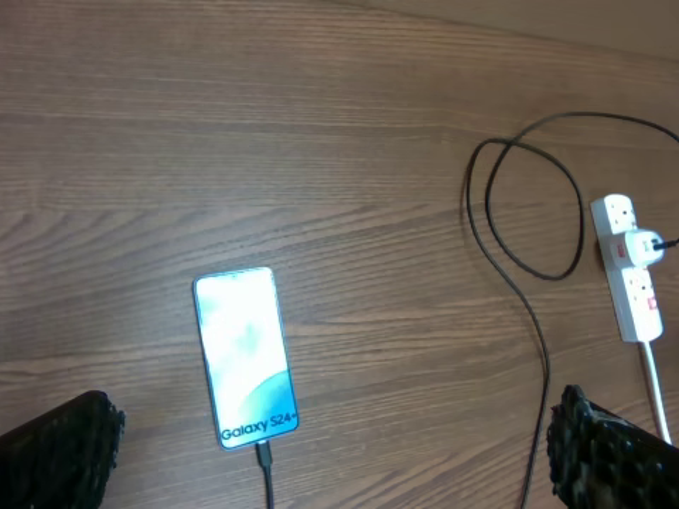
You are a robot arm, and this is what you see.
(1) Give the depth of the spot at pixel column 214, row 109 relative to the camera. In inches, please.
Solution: I'd say 18.5 inches.
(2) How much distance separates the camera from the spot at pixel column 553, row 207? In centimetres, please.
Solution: Roughly 63.1 centimetres from the viewpoint.
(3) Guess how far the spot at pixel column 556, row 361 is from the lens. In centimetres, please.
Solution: Somewhere near 58.3 centimetres.
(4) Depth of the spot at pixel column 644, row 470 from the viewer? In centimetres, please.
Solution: It's roughly 6.9 centimetres from the lens.
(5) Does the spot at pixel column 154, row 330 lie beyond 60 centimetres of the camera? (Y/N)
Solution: N.
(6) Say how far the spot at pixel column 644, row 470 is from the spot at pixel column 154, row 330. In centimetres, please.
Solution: Around 40.2 centimetres, point to point.
